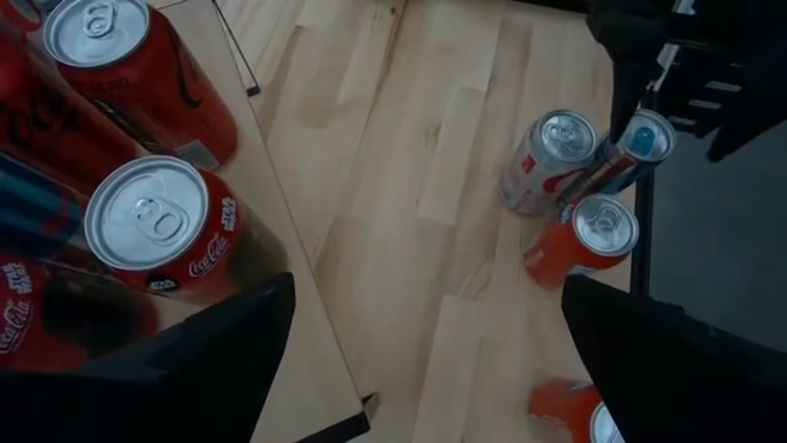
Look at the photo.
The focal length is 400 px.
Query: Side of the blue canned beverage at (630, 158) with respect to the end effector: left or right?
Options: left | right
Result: right
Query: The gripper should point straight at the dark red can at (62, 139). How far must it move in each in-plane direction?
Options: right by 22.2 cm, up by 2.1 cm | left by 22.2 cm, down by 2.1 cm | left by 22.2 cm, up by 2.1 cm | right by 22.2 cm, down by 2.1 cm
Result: left by 22.2 cm, up by 2.1 cm
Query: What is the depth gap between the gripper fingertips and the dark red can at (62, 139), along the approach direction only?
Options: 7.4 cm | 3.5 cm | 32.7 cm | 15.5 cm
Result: 15.5 cm
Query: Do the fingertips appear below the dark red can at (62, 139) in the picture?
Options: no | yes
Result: yes
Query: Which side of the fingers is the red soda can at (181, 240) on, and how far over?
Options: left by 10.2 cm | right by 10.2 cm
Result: left by 10.2 cm
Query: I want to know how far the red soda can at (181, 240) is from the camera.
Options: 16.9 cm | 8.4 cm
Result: 16.9 cm
